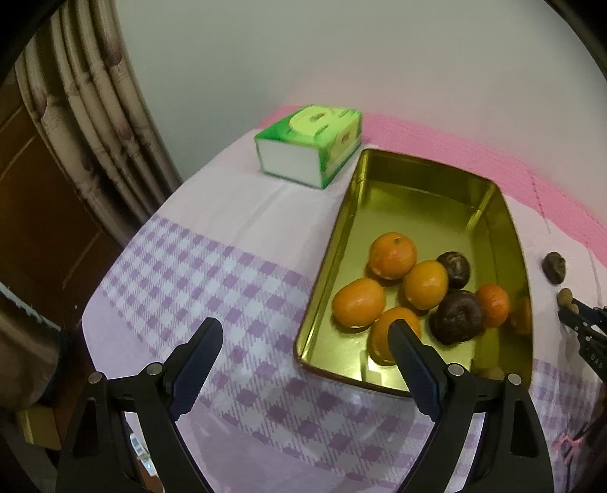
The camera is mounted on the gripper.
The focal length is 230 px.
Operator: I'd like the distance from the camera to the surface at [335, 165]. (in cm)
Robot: 27.6 centimetres.
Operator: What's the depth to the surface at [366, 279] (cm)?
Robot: 17.1 centimetres.
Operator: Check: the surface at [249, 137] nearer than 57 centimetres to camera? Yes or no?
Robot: Yes.
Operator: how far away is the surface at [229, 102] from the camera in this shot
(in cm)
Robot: 52.9 centimetres.
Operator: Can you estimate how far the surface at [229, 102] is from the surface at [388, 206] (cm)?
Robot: 56.2 centimetres.
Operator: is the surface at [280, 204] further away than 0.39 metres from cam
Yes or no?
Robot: No.
